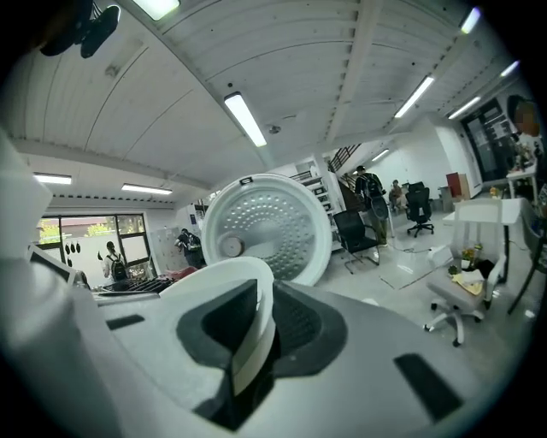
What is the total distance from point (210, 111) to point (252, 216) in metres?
2.044

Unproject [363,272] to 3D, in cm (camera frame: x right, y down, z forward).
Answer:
(154.3, 84.4, 167.4)

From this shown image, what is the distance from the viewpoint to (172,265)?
337.2cm

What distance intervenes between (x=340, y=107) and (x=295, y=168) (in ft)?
7.757

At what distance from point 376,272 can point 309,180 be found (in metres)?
2.372

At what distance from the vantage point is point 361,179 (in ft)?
7.591

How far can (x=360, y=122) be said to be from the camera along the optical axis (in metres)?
2.360

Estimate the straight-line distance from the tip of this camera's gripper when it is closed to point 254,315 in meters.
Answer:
0.033

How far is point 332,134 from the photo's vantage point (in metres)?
2.705

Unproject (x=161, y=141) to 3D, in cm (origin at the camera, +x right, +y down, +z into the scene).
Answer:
(-168.6, -124.8, 154.8)

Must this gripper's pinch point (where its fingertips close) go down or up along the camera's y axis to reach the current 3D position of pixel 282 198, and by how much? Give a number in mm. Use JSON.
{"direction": "up", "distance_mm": 96}

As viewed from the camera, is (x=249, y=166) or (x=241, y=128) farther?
(x=249, y=166)

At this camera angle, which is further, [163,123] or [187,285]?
[163,123]

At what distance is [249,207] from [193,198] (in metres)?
4.509

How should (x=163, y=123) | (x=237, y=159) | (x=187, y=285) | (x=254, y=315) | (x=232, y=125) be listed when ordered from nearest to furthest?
(x=254, y=315), (x=187, y=285), (x=163, y=123), (x=232, y=125), (x=237, y=159)

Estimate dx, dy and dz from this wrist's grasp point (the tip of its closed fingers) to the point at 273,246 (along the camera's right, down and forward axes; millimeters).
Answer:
(23, 4, 154)

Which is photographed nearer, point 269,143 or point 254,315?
point 254,315

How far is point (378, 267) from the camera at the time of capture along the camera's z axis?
1.612m

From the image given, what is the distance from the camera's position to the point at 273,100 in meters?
1.550

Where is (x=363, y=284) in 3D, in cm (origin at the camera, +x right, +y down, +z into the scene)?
(135.0, 90.4, 142.6)

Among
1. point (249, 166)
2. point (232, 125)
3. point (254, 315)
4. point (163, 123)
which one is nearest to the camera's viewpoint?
point (254, 315)

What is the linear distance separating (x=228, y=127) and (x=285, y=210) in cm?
229.7

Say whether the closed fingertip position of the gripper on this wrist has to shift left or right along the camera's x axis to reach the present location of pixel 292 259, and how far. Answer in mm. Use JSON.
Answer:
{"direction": "right", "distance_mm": 62}

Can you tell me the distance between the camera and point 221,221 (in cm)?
27.1

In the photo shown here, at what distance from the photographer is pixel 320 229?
0.247 m

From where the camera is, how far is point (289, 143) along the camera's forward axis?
2896mm

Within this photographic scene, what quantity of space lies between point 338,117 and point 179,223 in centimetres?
550.7
